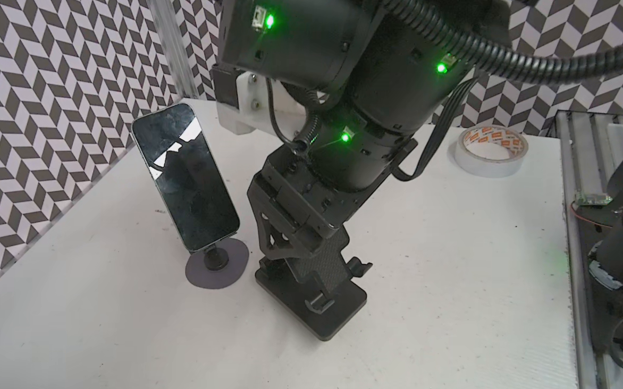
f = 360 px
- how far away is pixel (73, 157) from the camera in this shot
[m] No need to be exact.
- That's 0.60 meters.
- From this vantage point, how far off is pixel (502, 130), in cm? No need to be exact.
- That's 59 centimeters.
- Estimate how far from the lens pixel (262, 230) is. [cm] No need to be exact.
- The depth is 28 centimeters.
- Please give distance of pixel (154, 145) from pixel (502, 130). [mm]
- Looks like 496 millimeters.
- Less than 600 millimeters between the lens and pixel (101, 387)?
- yes
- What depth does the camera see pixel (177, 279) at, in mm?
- Around 438 millimeters.
